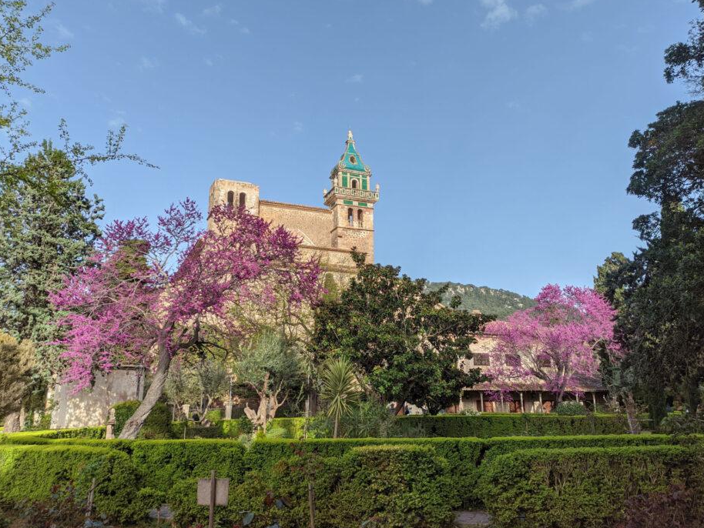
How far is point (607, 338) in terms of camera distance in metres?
29.6

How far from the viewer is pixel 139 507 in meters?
8.75

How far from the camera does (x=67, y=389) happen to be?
19945 millimetres

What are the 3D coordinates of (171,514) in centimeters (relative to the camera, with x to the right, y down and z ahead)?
(-335, 465, 940)

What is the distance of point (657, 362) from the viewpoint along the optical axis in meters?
16.6

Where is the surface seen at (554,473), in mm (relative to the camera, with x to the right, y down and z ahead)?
(3297, 3403, 8022)

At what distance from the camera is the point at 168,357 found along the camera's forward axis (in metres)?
12.9

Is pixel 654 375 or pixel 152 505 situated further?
pixel 654 375

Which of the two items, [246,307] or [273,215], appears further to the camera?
[273,215]

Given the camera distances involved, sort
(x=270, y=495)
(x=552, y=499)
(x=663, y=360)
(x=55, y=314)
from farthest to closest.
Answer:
(x=55, y=314)
(x=663, y=360)
(x=552, y=499)
(x=270, y=495)

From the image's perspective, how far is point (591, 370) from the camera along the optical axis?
1255 inches

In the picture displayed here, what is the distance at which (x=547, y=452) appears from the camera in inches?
319

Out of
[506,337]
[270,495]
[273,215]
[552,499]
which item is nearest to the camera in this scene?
[270,495]

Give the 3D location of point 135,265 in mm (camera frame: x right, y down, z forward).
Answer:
(-5857, 21, 13519)

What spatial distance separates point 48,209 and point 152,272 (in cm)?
1177

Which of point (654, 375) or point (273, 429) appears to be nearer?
point (654, 375)

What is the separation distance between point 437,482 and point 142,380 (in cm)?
1686

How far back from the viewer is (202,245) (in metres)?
13.5

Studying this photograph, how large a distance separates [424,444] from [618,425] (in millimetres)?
16839

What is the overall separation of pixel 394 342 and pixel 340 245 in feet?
111

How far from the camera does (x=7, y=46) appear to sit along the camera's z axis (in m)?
9.44

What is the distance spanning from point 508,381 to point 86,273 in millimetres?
28563

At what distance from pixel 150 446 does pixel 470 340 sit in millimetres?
11412
